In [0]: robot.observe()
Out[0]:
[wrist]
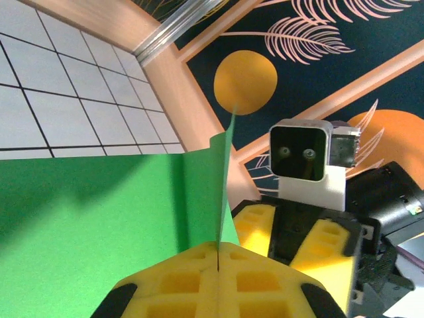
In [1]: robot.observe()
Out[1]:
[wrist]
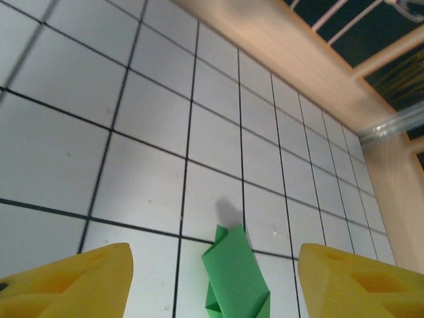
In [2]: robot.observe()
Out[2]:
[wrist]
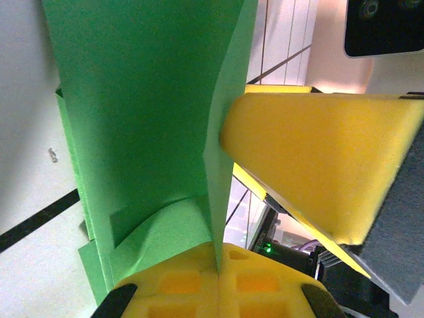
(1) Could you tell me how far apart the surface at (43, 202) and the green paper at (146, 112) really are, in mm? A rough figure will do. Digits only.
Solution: 36
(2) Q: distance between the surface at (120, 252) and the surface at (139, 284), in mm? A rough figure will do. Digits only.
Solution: 28
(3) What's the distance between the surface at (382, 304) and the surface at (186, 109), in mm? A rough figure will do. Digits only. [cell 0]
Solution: 666
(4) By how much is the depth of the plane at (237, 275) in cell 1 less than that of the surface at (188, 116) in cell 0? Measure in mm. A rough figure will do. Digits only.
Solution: 486
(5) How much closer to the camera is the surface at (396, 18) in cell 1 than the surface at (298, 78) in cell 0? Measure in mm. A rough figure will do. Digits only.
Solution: 169
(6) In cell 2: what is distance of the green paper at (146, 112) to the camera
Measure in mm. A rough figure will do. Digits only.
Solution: 79
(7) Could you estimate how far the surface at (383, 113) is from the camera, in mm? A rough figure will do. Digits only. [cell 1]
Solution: 758
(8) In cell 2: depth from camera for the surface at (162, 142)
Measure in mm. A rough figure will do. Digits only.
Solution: 88
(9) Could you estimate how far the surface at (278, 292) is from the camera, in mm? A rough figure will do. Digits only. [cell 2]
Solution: 63
